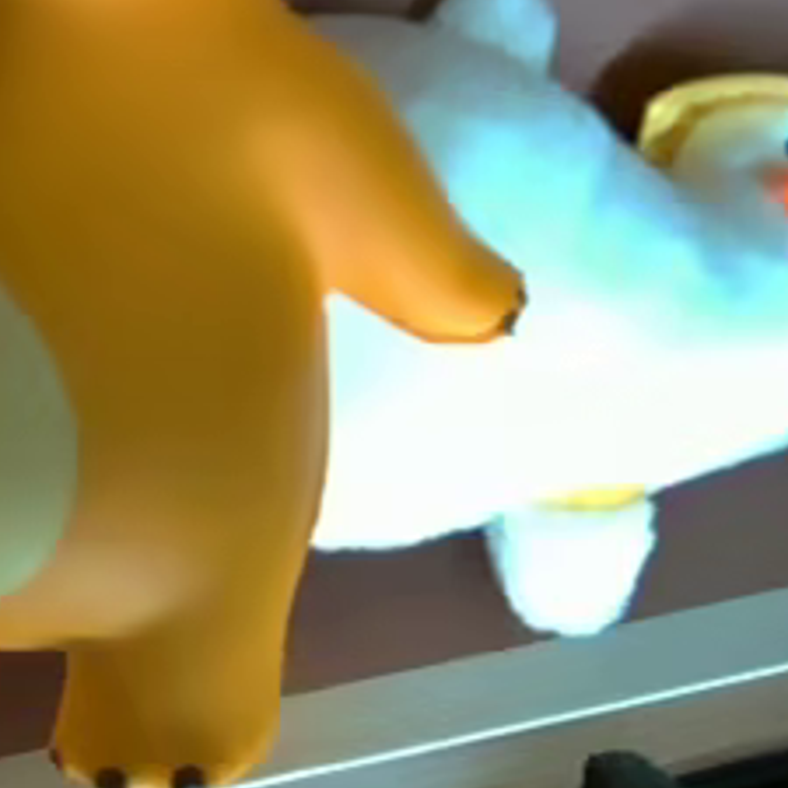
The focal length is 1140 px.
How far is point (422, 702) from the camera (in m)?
0.164
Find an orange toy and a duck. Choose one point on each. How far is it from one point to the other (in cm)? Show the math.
Orange toy: at (110, 169), depth ≈ 10.4 cm
Duck: at (719, 246), depth ≈ 15.6 cm
Offset in the image plane ≈ 7.8 cm
Depth offset = 15.6 - 10.4 = 5.2 cm
Distance = sqrt(offset in the image plane^2 + depth offset^2) = sqrt(7.8^2 + 5.2^2) = 9.4 cm
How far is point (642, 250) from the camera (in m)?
0.149
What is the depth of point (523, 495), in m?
0.159
